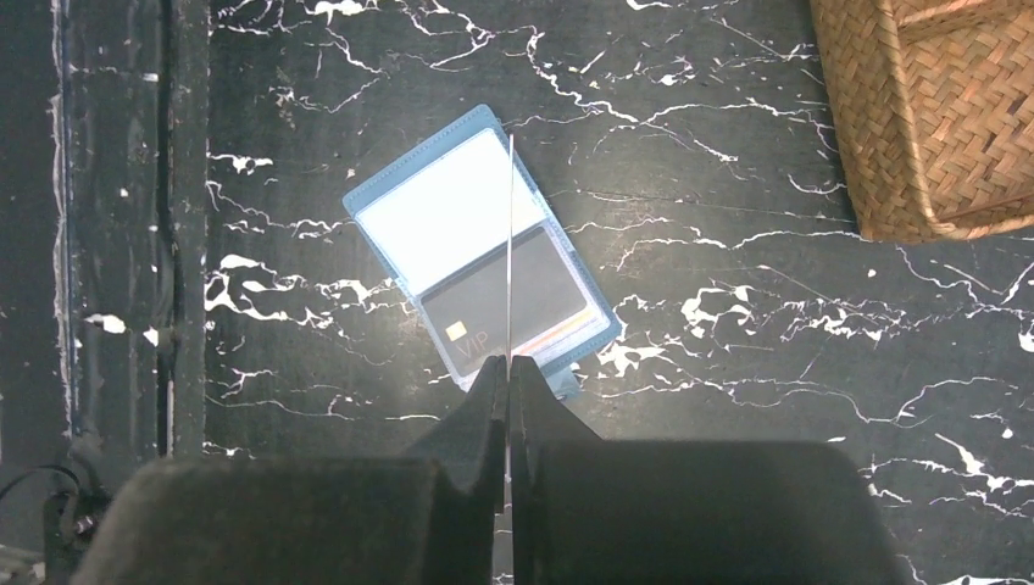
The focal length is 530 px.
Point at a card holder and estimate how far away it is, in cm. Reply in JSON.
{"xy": [428, 210], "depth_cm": 30.3}
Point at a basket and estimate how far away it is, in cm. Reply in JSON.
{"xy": [928, 60], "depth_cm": 28.3}
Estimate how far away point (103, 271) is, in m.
0.36
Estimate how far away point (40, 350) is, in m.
0.37
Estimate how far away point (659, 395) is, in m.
0.33
